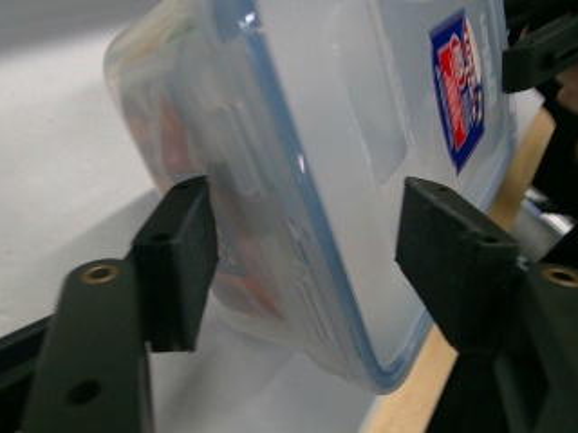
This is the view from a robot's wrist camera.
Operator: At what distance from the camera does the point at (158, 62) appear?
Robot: Approx. 3.8 in.
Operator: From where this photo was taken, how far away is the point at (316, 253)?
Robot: Approx. 3.7 in.
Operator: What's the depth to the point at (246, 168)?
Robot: Approx. 3.6 in.
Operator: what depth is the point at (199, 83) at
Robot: Approx. 3.5 in.
